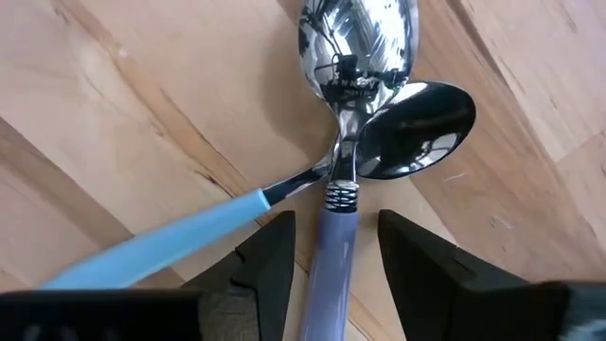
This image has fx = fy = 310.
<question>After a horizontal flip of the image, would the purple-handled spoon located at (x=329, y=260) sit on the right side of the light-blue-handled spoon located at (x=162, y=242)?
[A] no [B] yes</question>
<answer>[A] no</answer>
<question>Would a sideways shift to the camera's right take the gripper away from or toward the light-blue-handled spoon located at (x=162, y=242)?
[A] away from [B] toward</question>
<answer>[A] away from</answer>
